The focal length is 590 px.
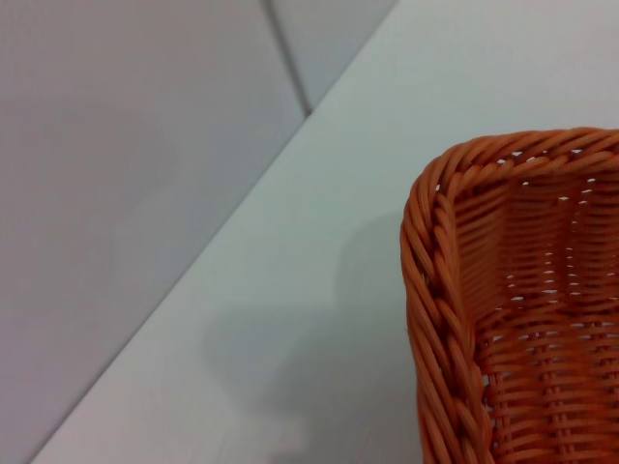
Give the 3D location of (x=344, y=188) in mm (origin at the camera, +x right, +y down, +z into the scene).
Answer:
(24, -26, 333)

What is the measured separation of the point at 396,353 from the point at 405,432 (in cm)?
3.7

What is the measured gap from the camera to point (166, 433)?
0.976 ft

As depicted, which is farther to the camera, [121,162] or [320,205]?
[320,205]

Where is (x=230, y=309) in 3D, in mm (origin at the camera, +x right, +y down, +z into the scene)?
(-39, 41, 318)

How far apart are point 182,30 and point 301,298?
0.475ft

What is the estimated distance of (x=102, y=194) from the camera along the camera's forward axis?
0.251 metres

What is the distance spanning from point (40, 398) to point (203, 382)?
0.079 m

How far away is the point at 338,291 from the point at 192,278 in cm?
8.4

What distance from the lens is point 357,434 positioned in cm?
27.7

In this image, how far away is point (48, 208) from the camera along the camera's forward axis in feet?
0.759

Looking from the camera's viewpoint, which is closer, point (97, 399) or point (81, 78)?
point (81, 78)

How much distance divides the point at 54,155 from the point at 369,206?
16.6 cm

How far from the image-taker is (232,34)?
0.868 ft

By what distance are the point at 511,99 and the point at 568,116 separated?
0.103 feet

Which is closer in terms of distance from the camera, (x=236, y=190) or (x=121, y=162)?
(x=121, y=162)

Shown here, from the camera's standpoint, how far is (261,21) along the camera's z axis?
27.6 centimetres

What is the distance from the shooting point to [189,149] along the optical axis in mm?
280

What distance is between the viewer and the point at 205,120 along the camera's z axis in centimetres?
27.9

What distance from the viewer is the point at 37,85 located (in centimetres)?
20.2

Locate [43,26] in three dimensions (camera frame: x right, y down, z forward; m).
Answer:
(-0.084, -0.068, 0.193)
